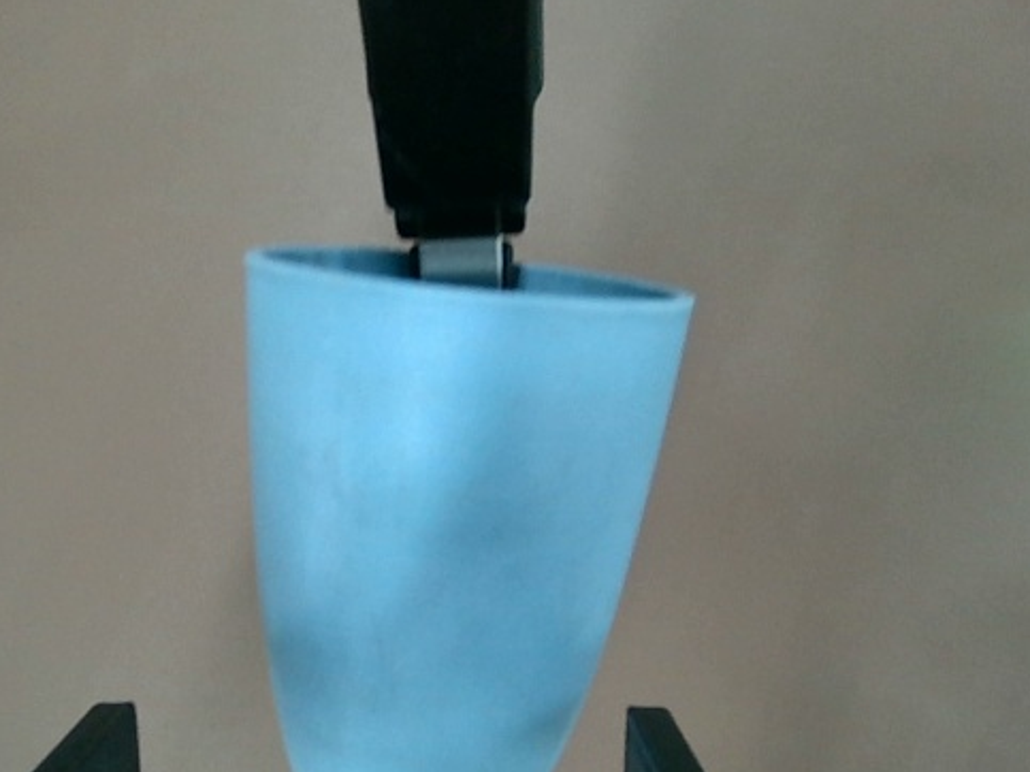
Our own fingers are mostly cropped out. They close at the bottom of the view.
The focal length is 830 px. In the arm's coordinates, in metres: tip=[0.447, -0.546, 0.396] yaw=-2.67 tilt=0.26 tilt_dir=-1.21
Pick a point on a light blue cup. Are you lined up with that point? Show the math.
Light blue cup: pixel (457, 440)
Where the gripper would land: (381, 756)
Error right in the picture ≈ 0.014 m
Error up in the picture ≈ 0.056 m
Picture right, in the arm's axes = (cos(yaw), sin(yaw)) = (cos(-2.67), sin(-2.67)) = (-0.891, -0.454)
Picture up, in the arm's axes = (-sin(yaw), cos(yaw)) = (0.454, -0.891)
Move = error right × picture right + error up × picture up = 0.014 × (-0.891, -0.454) + 0.056 × (0.454, -0.891) = (0.013, -0.056) m
Goal = tip + move = (0.447, -0.546) + (0.013, -0.056) = (0.460, -0.602) m
Distance to move = √(0.013² + (-0.056)²) = 0.057 m
Lined up (within 0.02 m)? 0.057 ≥ 0.02, so no
